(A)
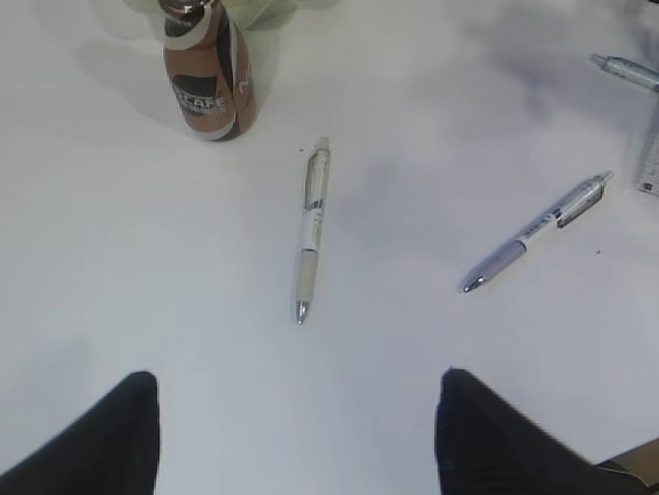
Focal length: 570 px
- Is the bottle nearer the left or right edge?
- left
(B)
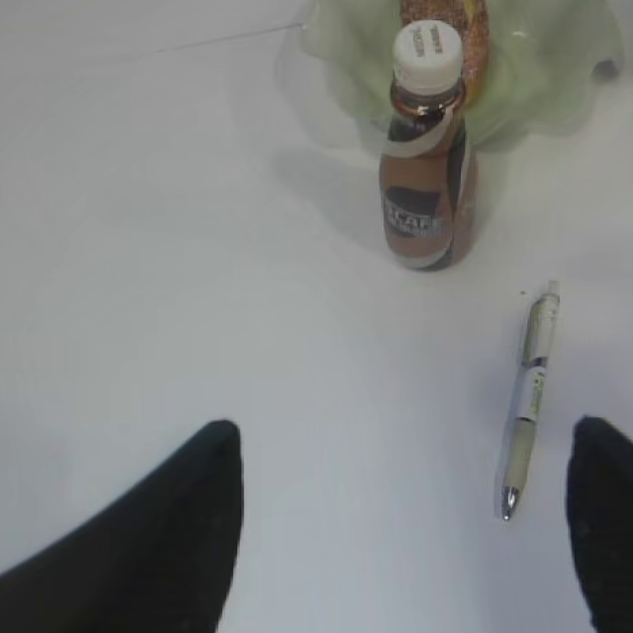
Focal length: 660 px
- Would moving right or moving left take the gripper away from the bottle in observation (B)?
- left
